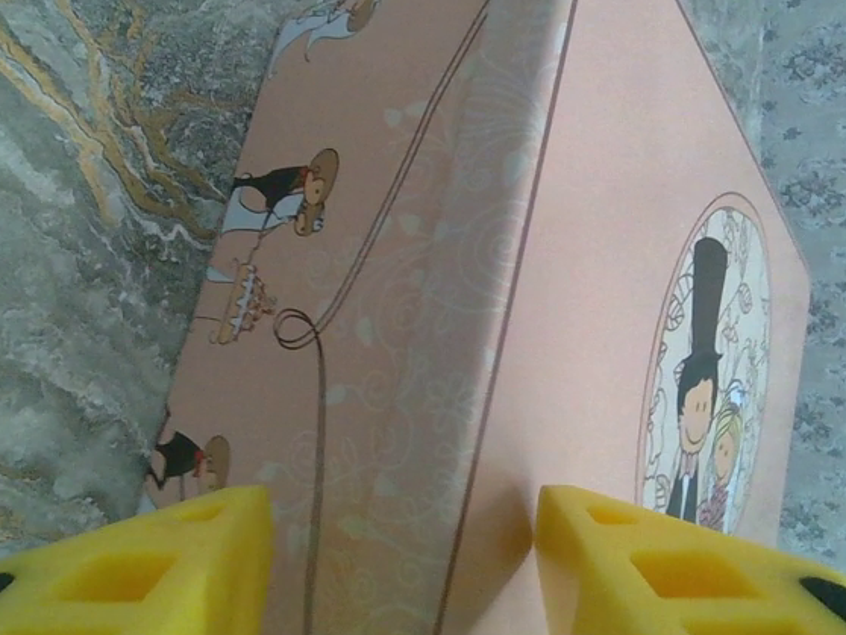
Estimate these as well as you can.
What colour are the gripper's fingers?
Bright yellow
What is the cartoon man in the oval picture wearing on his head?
A tall top hat
Given the gripper's current pointing direction, how far ahead of the fingertips is the tin seen at x=404, y=309? Use centimetres. Number only.
1.9
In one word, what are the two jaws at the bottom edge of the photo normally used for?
Gripping
